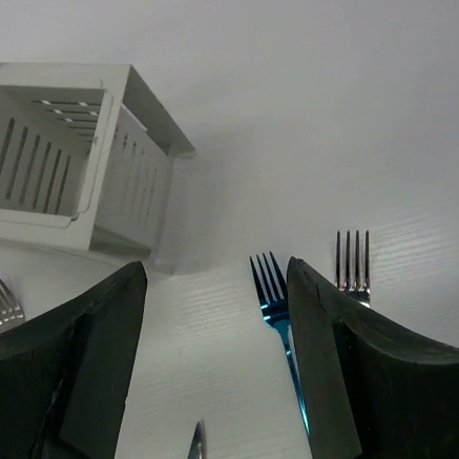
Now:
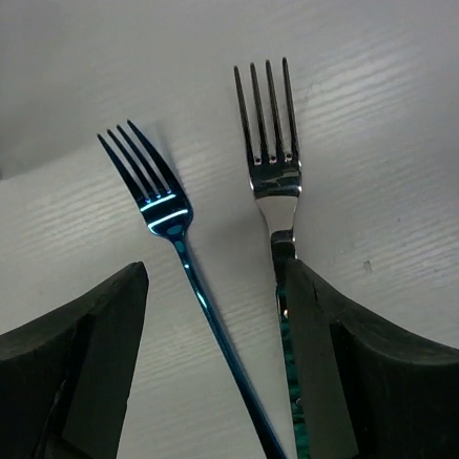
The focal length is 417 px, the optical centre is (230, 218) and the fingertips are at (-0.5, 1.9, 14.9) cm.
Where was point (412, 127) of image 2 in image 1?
[443, 281]
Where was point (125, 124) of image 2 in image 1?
[267, 253]
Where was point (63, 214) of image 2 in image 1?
[208, 303]
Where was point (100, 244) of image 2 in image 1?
[229, 326]
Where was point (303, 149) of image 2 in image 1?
[371, 285]
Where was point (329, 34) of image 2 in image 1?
[393, 220]
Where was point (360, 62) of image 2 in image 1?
[411, 238]
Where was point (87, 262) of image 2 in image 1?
[217, 338]
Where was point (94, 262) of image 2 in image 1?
[221, 338]
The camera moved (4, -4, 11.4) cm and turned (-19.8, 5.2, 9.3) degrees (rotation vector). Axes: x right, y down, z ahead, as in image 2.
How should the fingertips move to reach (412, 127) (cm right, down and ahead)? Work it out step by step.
Match in image 1: (443, 281)
Lens distortion: small, but the shift is too small to rely on once the turn is undone
Depth by eye ≈ 18.1 cm
Right of the camera = (x - centre x) · depth / focal length = (412 - 230) · 18.1 / 417 = 7.9 cm
Down from the camera = (y - centre y) · depth / focal length = (127 - 218) · 18.1 / 417 = -3.9 cm
Offset = (right, down, depth) - fingertips = (7.9, -3.9, 18.1) - (-0.5, 1.9, 14.9) = (8.4, -5.8, 3.2) cm
Between the fingers? no
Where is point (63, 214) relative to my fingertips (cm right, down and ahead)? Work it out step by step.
Match in image 1: (208, 303)
Lens distortion: small
Without the rotation = (208, 303) rotated by (19.8, -5.2, -9.3) degrees = (172, 164)
Shift in x = 172 - 63 = 109 px
Pixels from centre = 172 - 230 = -58 px
Depth = (focal length · move right - pixels from centre · move ahead) / shift = (417 · 4 - (-58) · 11.4) / 109 = (1668 - (-661.2)) / 109 = 2329.2 / 109 = 21.4 cm
Right of the camera = (x - centre x) · depth / focal length = (63 - 230) · 21.4 / 417 = -8.6 cm
Down from the camera = (y - centre y) · depth / focal length = (214 - 218) · 21.4 / 417 = -0.2 cm
Offset = (right, down, depth) - fingertips = (-8.6, -0.2, 21.4) - (-0.5, 1.9, 14.9) = (-8.1, -2.1, 6.5) cm
Between the fingers? no
